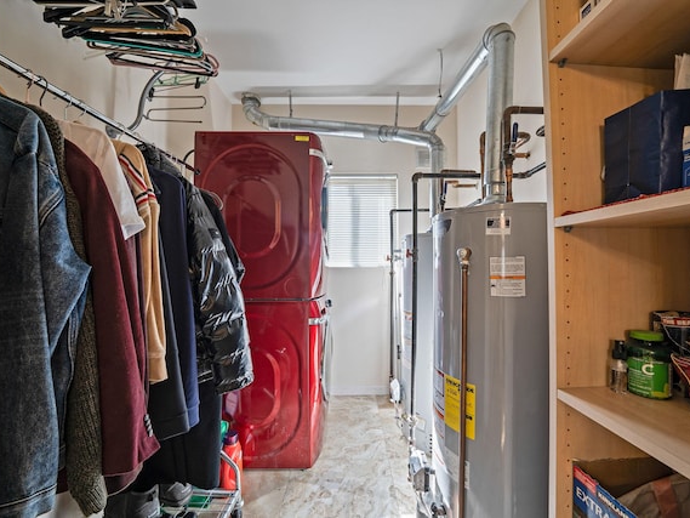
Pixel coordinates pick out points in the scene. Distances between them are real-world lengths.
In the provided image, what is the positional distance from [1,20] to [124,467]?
1.40 metres

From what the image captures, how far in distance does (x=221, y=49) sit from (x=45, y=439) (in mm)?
2468

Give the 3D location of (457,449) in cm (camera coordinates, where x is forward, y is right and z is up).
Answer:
(107, 38, -64)

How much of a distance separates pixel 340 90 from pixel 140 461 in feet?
9.28

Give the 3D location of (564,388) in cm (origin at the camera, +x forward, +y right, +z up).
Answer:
(77, 55, -32)

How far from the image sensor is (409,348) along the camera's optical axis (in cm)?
231

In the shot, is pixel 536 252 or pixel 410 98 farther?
pixel 410 98

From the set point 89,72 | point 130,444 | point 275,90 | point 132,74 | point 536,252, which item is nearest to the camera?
point 130,444

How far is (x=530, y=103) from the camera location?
179 centimetres

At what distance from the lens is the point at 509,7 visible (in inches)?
70.6

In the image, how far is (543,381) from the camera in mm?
964

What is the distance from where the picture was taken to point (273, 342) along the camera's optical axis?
1.94m

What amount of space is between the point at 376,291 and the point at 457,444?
206 centimetres

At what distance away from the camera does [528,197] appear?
73.3 inches

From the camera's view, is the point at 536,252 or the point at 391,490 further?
the point at 391,490

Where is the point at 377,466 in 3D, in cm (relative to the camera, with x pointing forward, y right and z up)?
(206, 21, -133)

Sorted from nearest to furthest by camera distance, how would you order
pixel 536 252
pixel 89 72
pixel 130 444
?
pixel 130 444
pixel 536 252
pixel 89 72

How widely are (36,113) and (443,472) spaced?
1539 millimetres

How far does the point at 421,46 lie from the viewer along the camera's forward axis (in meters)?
2.14

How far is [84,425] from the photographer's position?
668 millimetres

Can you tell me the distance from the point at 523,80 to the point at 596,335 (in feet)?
5.54

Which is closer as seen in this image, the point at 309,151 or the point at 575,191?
the point at 575,191

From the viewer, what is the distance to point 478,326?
3.34 ft
